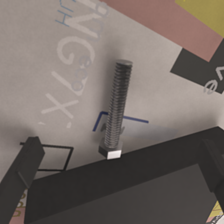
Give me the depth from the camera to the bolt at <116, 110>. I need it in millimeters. 98 millimeters
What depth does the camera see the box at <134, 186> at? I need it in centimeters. 11.1 centimeters
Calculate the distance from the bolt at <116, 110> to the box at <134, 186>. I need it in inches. 2.2 inches
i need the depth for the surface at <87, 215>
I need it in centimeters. 11.0 centimeters
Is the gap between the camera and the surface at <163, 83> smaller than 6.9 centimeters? no
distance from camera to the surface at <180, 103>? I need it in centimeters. 12.8 centimeters
